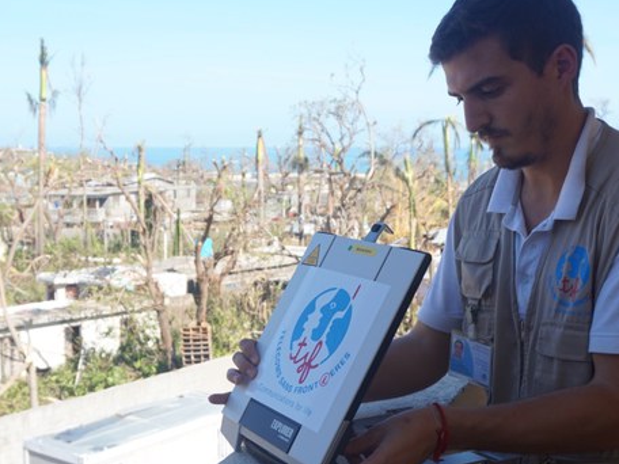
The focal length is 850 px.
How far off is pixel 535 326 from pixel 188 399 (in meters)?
11.8

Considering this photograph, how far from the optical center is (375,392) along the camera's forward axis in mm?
1223

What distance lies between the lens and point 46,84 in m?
23.2

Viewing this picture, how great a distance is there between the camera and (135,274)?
1795 centimetres

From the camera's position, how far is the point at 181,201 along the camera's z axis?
2878cm

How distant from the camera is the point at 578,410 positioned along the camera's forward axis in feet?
3.00

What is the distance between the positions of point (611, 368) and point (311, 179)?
18.2 m

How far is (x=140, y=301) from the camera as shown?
58.5 ft

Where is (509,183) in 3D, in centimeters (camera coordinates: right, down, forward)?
(28, -7, 117)

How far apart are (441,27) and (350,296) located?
36 centimetres

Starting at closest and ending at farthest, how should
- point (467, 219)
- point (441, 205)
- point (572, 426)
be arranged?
point (572, 426), point (467, 219), point (441, 205)

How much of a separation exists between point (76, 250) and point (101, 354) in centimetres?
883

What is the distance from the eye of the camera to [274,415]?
3.18ft

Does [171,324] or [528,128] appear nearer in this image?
[528,128]

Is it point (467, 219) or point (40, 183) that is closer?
point (467, 219)

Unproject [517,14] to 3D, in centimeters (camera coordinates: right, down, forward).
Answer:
(25, -26, 102)

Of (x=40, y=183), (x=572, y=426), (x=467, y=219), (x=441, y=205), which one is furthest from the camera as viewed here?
(x=40, y=183)

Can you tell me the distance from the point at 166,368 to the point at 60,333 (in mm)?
2507

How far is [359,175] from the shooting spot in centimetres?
1652

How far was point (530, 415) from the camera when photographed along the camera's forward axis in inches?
36.5

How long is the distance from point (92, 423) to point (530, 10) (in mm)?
11628

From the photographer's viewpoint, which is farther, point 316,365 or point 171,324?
point 171,324

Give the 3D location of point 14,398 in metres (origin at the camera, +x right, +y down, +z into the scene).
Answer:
(-5.72, 3.23, 16.75)
